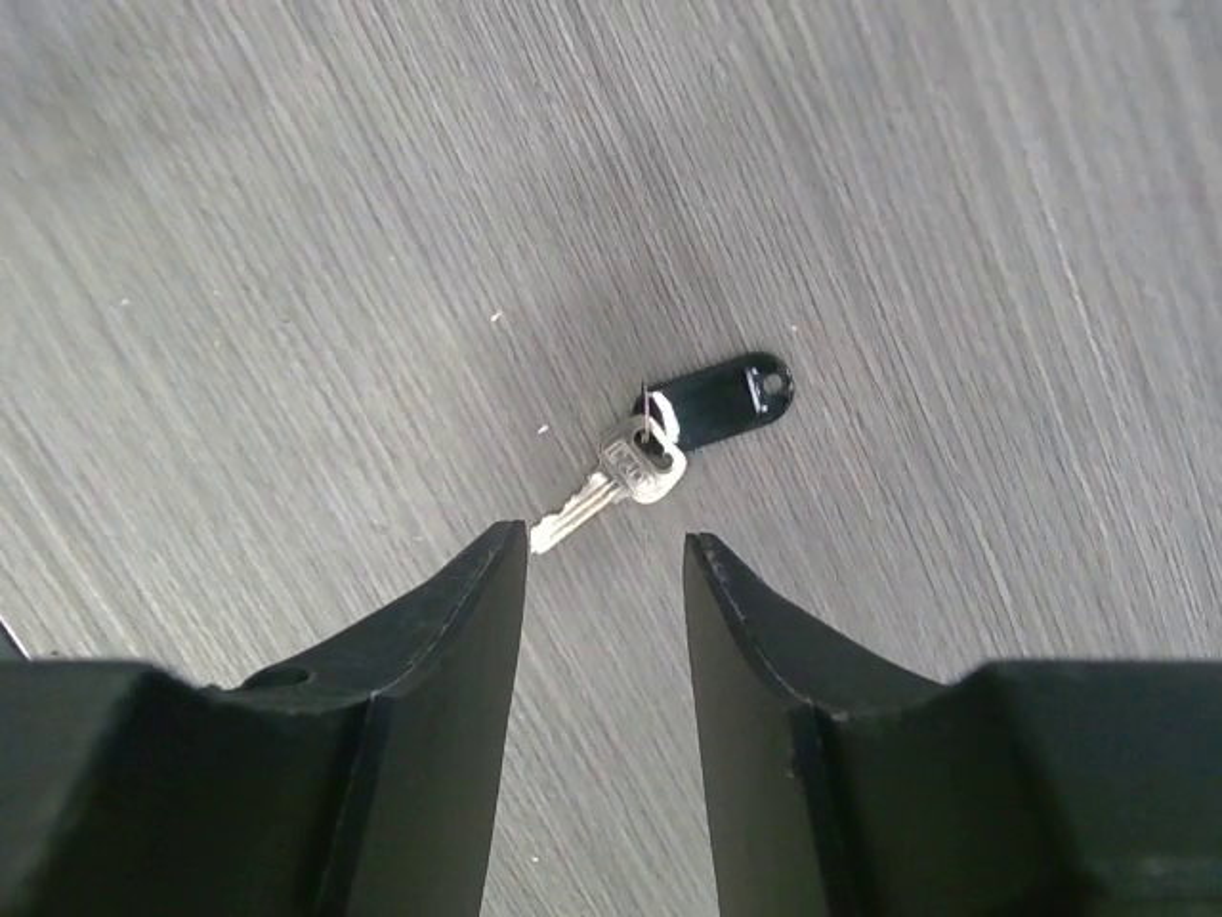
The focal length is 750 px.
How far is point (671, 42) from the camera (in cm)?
19.8
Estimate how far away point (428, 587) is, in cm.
10.9
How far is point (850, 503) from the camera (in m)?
0.226
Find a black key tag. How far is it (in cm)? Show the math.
Position in the image: (728, 400)
Opposite edges: (658, 421), (791, 380)
Size in pixels = √((791 − 658)² + (421 − 380)²) = 139 px
Actual size ≈ 4.1 cm
Depth = focal length × actual size ÷ size in pixels = 750 × 4.1 ÷ 139 = 22.1 cm
